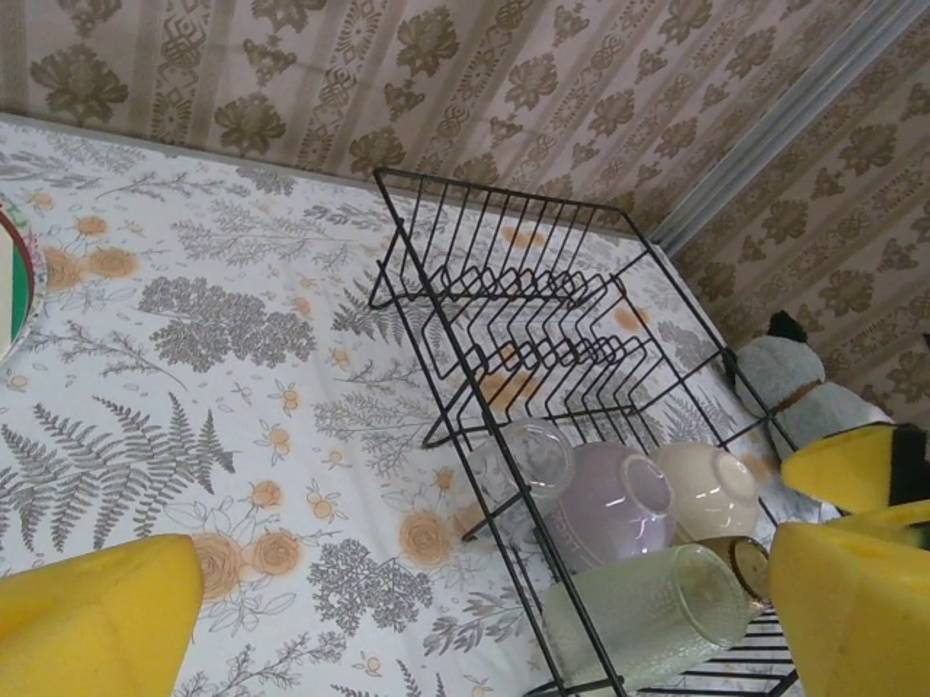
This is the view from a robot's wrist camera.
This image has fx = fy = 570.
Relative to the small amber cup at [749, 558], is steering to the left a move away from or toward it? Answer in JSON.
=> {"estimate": "away from"}
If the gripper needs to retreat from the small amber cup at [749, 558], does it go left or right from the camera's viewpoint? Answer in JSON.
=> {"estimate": "left"}
